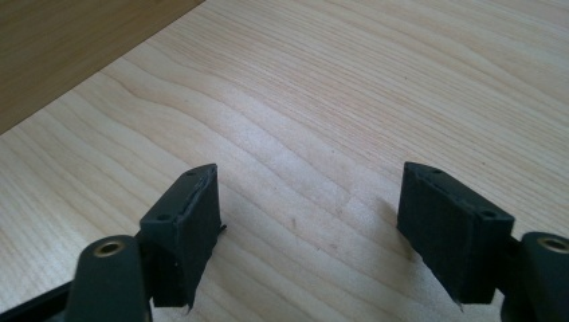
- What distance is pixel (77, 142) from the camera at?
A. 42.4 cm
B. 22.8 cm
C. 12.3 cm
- C
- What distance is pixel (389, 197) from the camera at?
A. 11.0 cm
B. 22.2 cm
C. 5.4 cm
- A
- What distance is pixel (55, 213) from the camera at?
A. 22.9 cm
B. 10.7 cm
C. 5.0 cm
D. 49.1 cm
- B
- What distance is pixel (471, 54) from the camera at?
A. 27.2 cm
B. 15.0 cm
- B
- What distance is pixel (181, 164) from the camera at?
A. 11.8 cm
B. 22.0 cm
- A
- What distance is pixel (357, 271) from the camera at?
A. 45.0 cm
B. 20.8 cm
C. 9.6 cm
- C
